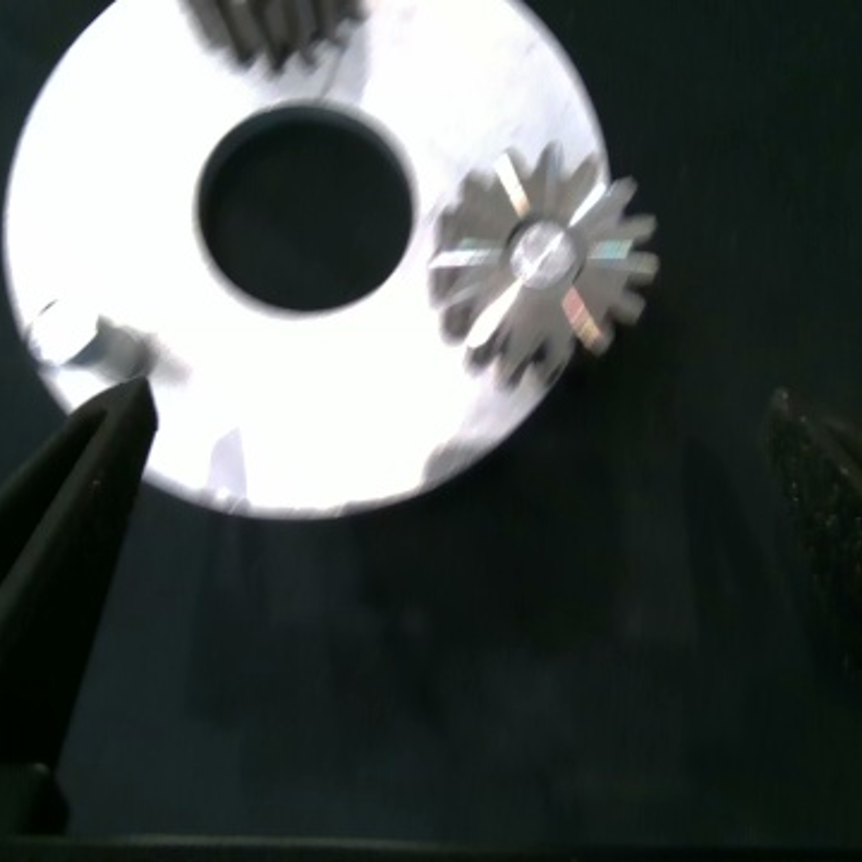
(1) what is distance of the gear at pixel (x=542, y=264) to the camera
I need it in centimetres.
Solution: That's 14.4 cm.
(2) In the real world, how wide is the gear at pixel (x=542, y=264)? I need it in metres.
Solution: Around 0.039 m across.
